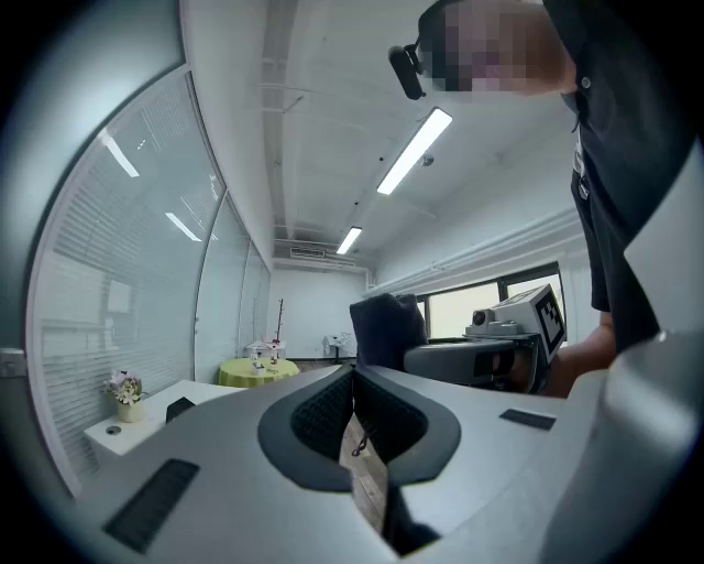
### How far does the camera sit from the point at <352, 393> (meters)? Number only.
0.10

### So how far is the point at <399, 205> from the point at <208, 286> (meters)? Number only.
3.00

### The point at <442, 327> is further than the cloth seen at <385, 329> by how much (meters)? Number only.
2.67

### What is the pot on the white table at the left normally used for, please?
Holding flowers or plants.

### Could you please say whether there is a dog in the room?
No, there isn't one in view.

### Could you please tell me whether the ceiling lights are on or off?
They are on.

